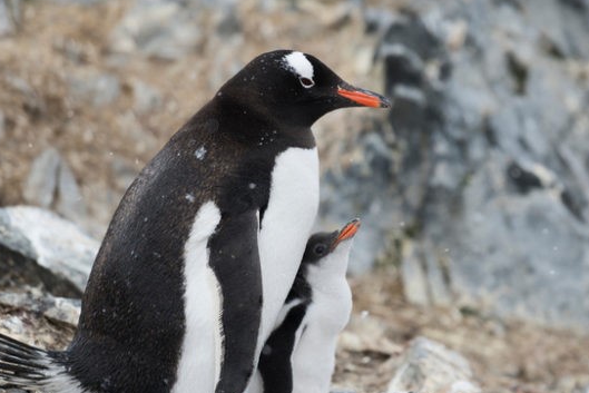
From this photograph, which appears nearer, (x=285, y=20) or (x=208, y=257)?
(x=208, y=257)

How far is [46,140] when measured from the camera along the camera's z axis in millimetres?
16071

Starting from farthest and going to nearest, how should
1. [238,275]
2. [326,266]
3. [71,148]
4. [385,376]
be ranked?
1. [71,148]
2. [385,376]
3. [326,266]
4. [238,275]

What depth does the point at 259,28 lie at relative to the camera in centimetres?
1874

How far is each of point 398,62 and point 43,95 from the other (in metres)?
3.34

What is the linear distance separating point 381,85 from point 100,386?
10.3m

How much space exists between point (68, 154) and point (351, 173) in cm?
272

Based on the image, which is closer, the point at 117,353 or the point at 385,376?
the point at 117,353

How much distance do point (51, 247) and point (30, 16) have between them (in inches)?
233

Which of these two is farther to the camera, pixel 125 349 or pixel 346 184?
pixel 346 184

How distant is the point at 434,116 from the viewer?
59.4ft

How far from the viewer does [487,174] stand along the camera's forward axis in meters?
18.1

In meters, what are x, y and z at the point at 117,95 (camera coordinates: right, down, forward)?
(-1.49, -0.85, 17.39)

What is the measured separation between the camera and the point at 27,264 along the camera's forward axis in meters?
11.7

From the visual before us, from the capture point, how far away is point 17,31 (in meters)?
17.3

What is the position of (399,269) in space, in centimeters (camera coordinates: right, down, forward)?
(89, 62, 1746)

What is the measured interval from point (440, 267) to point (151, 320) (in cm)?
975

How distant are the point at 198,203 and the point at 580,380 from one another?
745 centimetres

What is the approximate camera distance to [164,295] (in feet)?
26.6

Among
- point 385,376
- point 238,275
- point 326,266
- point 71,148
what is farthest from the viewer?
point 71,148

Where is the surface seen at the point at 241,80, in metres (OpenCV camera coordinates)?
(-0.23, -0.50, 8.82)

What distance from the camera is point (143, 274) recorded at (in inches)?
321

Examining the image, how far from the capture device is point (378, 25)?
18.9 meters
